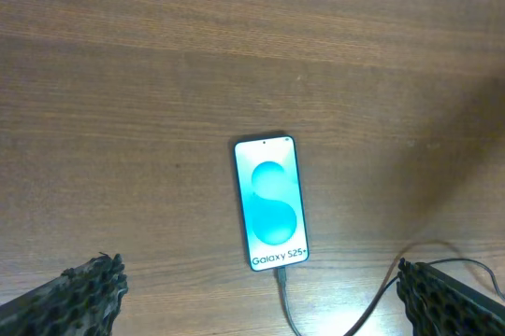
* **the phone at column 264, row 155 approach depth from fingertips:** 26.2 centimeters
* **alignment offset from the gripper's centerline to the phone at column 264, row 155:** left: 0.4 centimeters, down: 7.3 centimeters
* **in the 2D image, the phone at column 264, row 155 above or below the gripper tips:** above
